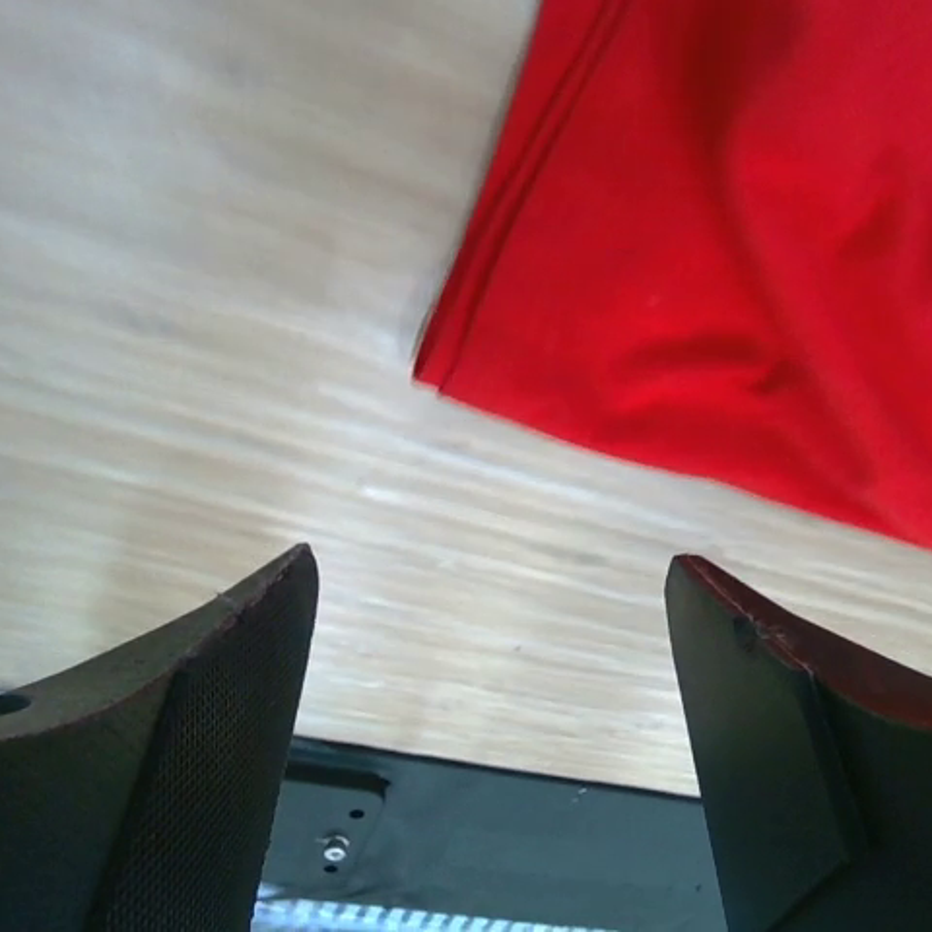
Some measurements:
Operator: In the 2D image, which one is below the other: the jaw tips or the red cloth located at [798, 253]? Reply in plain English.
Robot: In the 2D image, the jaw tips are below the red cloth located at [798, 253].
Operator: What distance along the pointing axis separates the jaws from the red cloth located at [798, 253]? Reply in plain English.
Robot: The approach-axis offset between the TCP and the red cloth located at [798, 253] is 3.8 in.
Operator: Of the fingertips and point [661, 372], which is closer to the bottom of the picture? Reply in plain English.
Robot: The fingertips are closer to the bottom edge than point [661, 372].
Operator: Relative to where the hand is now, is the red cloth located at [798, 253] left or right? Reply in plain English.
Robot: In the photo, the red cloth located at [798, 253] is found to the right of the gripper.
